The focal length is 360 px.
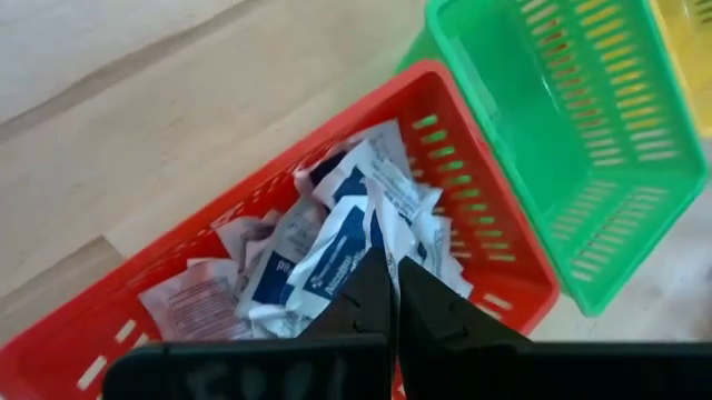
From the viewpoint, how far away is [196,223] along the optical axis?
9.9 centimetres

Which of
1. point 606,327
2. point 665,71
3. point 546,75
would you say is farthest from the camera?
point 606,327

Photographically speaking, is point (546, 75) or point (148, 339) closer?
point (148, 339)

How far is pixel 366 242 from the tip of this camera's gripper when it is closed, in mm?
19

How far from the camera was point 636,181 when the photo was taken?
20.5 centimetres

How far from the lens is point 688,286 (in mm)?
284

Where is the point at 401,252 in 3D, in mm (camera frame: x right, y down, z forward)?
(15, 17, 127)

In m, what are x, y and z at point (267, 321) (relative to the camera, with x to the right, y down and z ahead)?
(-0.031, 0.039, 0.120)

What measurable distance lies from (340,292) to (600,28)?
19.4 cm

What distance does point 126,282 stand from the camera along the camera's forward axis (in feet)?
0.313

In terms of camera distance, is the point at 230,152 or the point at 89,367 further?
the point at 230,152

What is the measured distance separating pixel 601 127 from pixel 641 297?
0.469ft

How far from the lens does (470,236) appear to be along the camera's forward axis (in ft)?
0.553

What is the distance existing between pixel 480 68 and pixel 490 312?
0.130m

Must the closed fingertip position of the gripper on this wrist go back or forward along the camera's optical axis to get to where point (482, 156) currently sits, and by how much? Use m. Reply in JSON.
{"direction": "forward", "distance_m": 0.025}

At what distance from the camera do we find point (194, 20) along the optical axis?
14.8 cm

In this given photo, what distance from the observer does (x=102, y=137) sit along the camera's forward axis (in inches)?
5.43

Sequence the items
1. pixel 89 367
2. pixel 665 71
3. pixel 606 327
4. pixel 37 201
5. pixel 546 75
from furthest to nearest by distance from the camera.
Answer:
pixel 606 327, pixel 546 75, pixel 665 71, pixel 37 201, pixel 89 367

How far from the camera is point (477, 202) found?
0.152 meters

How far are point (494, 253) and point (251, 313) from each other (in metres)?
0.108

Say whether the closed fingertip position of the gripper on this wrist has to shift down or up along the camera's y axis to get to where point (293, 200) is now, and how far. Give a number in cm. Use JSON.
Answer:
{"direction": "up", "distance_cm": 2.0}

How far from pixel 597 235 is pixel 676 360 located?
0.183m

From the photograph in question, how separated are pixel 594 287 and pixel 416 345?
0.136m

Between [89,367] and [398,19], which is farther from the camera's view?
[398,19]

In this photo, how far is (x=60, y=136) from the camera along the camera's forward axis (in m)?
0.133

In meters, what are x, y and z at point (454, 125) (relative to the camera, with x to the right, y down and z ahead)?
(0.036, -0.030, 0.135)

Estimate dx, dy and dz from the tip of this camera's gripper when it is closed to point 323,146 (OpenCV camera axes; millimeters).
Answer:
(-22, -38, 9)
